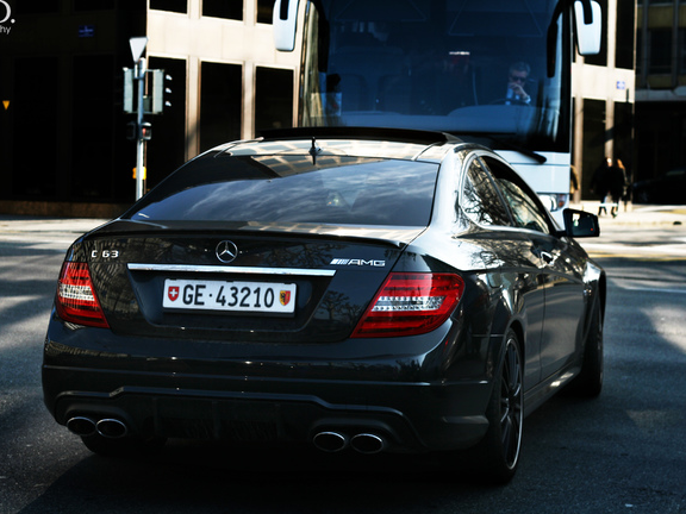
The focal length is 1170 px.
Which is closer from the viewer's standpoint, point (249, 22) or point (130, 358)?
point (130, 358)

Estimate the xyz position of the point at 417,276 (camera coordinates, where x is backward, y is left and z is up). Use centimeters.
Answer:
(-416, -26, -7)

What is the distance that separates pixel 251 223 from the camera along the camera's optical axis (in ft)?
14.3

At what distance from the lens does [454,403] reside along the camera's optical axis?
166 inches

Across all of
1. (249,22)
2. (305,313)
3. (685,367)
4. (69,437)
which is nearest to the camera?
(305,313)

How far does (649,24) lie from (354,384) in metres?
56.7

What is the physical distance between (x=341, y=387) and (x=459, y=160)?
1497mm

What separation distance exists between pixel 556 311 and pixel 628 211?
34.1 meters

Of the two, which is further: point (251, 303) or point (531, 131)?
point (531, 131)

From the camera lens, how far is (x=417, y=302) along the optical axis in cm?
415

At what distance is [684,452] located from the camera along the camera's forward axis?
5.35 metres

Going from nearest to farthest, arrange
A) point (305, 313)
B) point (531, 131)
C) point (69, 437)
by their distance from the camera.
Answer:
point (305, 313) → point (69, 437) → point (531, 131)

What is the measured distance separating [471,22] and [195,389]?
7.85 m

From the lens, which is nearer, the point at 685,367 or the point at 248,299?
the point at 248,299

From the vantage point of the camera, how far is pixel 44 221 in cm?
2757

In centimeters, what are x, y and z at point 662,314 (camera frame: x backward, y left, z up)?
(-1079, -294, -53)

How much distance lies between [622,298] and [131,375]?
872 cm

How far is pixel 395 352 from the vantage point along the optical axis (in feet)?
13.4

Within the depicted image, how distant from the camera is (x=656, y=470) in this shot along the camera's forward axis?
197 inches

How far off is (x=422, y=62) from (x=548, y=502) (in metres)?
7.38

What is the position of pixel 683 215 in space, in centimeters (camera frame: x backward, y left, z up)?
(-3480, -1008, 122)

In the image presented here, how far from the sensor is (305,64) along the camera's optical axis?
11638 mm

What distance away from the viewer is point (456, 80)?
11.2m
